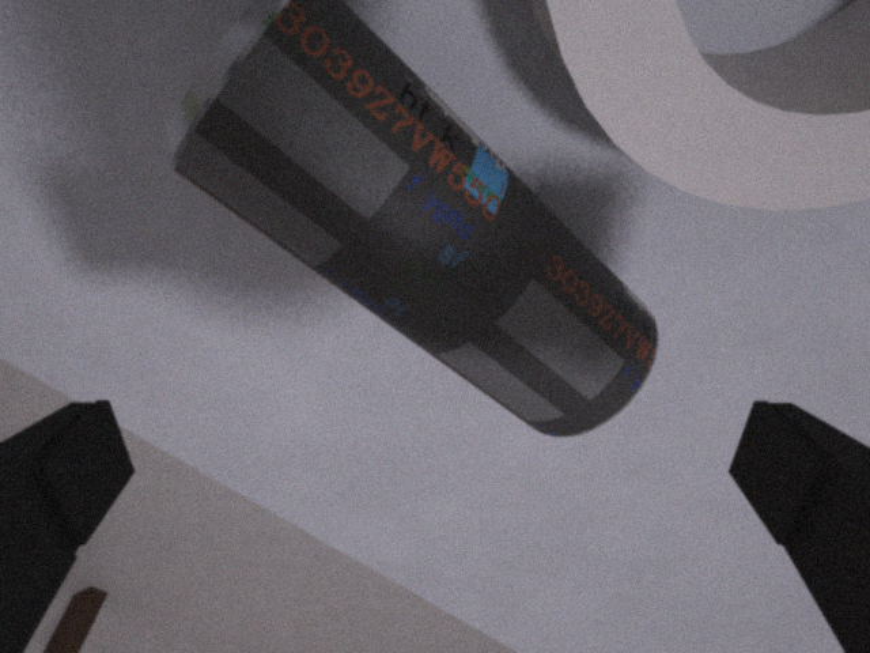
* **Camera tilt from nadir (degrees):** 40 deg
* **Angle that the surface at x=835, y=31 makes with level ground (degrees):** 90 deg
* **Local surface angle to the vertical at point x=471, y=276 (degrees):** 69 deg
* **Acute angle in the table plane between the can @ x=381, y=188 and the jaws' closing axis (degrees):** 43 deg
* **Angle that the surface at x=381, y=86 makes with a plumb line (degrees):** 28 deg
